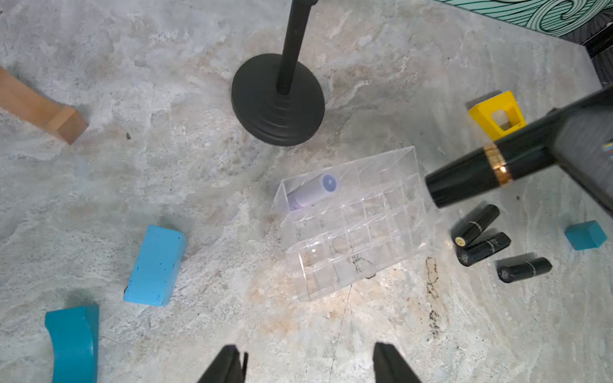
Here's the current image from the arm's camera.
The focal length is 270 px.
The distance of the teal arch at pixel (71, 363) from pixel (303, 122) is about 11.3 inches.
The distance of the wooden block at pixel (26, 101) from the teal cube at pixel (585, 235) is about 26.9 inches.
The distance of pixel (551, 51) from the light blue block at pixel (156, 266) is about 31.2 inches.
